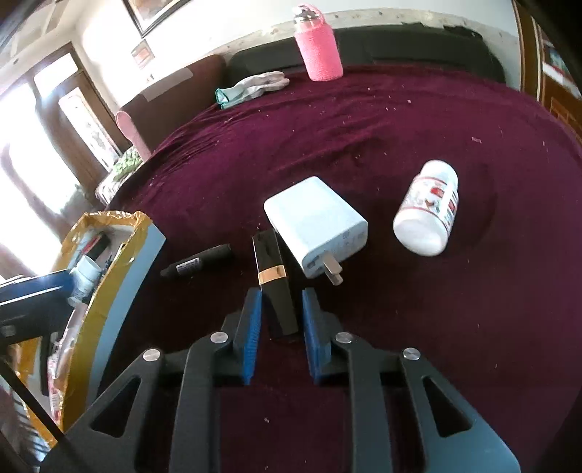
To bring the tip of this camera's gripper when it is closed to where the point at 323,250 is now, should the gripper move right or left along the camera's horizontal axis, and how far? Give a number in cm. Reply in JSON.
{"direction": "right", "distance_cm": 2.3}

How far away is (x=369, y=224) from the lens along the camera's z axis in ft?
0.480

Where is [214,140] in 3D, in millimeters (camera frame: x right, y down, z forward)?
(-106, -159, 330)

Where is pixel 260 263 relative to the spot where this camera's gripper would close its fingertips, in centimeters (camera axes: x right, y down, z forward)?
(-1.3, -2.1, 0.6)

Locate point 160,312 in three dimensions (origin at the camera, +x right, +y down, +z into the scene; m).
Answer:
(-0.096, 0.060, 0.156)

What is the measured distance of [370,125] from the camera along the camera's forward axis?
0.222 metres

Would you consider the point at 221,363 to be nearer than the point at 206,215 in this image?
Yes

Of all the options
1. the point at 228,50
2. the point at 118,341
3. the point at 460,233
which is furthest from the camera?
the point at 228,50

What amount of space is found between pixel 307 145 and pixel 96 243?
0.947ft

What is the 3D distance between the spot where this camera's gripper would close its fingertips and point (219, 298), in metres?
0.047

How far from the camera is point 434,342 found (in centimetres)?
8.8

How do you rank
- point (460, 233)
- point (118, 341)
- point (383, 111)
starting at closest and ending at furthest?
point (460, 233) < point (118, 341) < point (383, 111)

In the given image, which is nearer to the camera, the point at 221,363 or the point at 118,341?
the point at 221,363

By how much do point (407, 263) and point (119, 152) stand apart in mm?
3483

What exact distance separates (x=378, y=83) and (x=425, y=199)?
0.335 m

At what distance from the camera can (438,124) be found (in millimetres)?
191

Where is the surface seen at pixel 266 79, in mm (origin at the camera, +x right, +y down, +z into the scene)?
(-30, -371, 427)

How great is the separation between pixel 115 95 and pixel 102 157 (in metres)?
0.886

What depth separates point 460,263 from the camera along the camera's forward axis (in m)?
0.105

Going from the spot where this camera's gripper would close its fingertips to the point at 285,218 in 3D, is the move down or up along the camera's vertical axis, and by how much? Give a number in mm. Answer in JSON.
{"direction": "up", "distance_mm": 49}

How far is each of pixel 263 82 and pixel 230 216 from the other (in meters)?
0.414

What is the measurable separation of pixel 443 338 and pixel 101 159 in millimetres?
3477

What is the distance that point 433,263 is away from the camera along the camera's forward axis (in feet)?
0.372

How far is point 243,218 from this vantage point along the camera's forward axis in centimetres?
18.9

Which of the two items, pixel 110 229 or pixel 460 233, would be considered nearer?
pixel 460 233

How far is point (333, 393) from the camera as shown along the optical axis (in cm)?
9.2

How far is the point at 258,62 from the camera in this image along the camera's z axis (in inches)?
46.18
